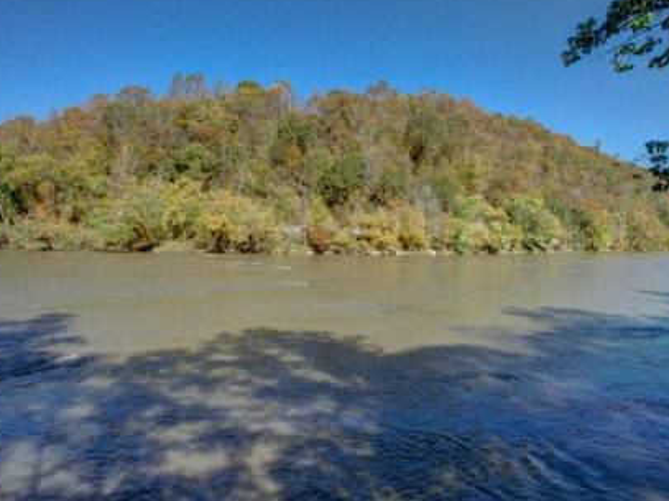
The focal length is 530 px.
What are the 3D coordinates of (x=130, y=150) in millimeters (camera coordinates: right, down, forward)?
(-19682, -9829, 54099)

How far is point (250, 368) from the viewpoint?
8.43m

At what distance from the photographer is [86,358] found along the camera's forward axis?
8943 millimetres

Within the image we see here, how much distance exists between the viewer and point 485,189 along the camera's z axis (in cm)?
6296

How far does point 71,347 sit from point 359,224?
33.9 meters

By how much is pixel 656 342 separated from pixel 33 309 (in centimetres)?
1426

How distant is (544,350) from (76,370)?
308 inches

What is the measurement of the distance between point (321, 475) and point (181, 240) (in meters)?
36.4

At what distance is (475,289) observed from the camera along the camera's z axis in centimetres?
1989

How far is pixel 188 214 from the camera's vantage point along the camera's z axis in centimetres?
3870

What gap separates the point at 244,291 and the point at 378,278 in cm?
747

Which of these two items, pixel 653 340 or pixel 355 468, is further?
pixel 653 340

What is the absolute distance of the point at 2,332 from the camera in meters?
10.9

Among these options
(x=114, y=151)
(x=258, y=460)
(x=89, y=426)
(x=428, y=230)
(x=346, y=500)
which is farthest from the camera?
(x=114, y=151)

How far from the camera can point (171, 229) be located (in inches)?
1550

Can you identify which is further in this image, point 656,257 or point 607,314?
point 656,257

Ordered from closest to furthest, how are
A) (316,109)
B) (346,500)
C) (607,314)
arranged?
(346,500) → (607,314) → (316,109)

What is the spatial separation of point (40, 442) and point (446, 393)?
464 centimetres

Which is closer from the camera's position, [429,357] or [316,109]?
[429,357]

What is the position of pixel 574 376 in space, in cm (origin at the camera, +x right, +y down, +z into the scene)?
(370, 195, 791)

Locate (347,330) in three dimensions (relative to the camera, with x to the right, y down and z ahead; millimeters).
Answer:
(307, 1725, 11510)

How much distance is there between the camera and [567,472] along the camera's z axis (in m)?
4.71

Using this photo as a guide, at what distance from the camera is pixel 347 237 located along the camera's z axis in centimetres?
4179
